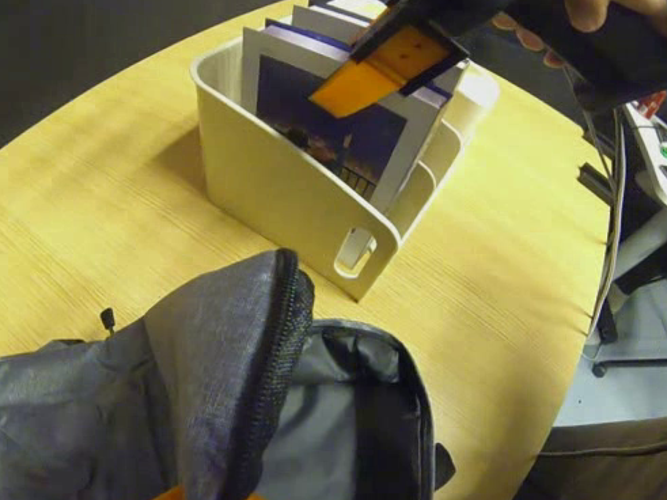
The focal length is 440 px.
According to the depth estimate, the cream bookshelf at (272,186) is 391 mm from the camera.
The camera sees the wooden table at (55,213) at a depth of 418 mm.
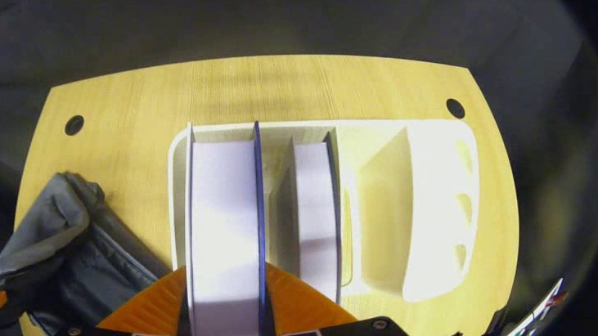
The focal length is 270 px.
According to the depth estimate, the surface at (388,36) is 475 mm from the camera.
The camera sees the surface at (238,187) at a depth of 127 mm.
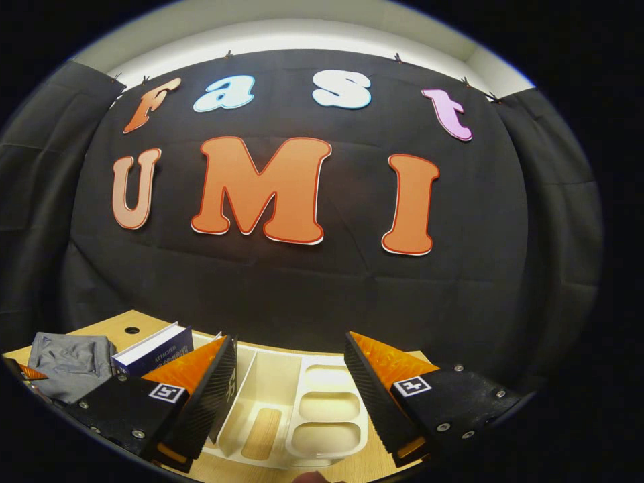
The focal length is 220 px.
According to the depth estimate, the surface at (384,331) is 584 mm from the camera.
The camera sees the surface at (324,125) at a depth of 512 mm.
